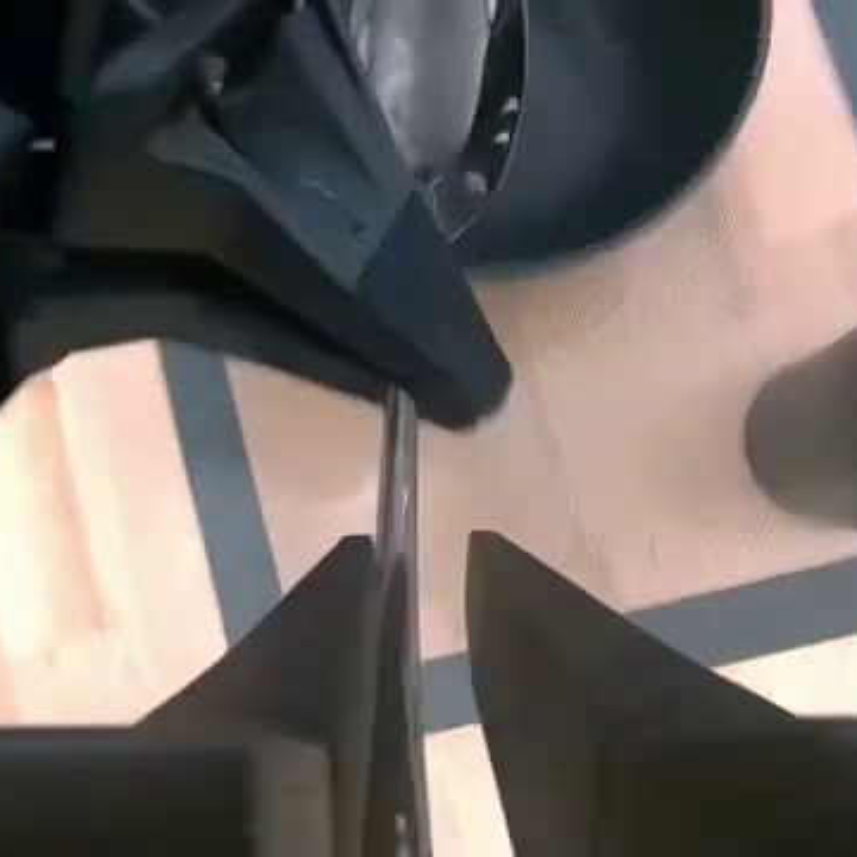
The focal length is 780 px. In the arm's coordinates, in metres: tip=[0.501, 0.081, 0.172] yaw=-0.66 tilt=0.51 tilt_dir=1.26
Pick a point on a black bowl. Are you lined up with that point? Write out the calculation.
Black bowl: at (646, 67)
Spot straight below the gripper: (472, 542)
Offset right in the picture ≈ 0.063 m
Offset up in the picture ≈ 0.162 m
Picture right, in the arm's axes = (cos(yaw), sin(yaw)) = (cos(-0.66), sin(-0.66)) = (0.790, -0.613)
Picture up, in the arm's axes = (-sin(yaw), cos(yaw)) = (0.613, 0.790)
Move = offset right · picture right + offset up · picture up = 0.063 · (0.790, -0.613) + 0.162 · (0.613, 0.790) = (0.149, 0.089) m
Target = tip + move = (0.501, 0.081) + (0.149, 0.089) = (0.650, 0.170) m
Distance to move = √(0.149² + 0.089²) = 0.174 m
Lined up (within 0.02 m)? 0.174 ≥ 0.02, so no
